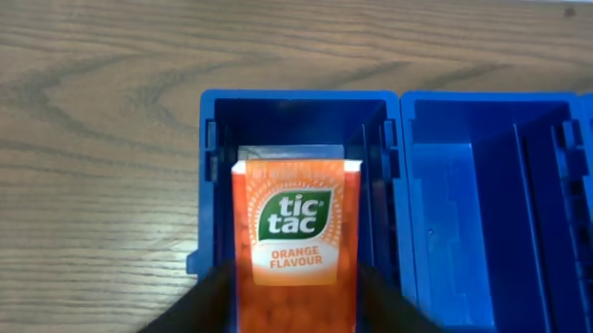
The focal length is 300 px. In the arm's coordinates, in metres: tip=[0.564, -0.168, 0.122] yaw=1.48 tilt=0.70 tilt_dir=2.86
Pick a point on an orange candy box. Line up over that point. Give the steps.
Orange candy box: at (294, 231)
Spot straight below the gripper: (290, 278)
Offset right in the image ≈ -0.001 m
Offset up in the image ≈ 0.014 m
Image right, in the arm's axes = (cos(yaw), sin(yaw)) = (cos(1.48), sin(1.48)) = (0.091, 0.996)
Image up, in the arm's axes = (-sin(yaw), cos(yaw)) = (-0.996, 0.091)
Move = offset right * image right + offset up * image up = -0.001 * (0.091, 0.996) + 0.014 * (-0.996, 0.091) = (-0.014, 0.000) m
New position = tip + move = (0.564, -0.168) + (-0.014, 0.000) = (0.550, -0.168) m
Distance to move = sqrt((-0.014)^2 + 0.000^2) = 0.014 m
Already lined up (within 0.02 m)? 0.014 < 0.02, so yes
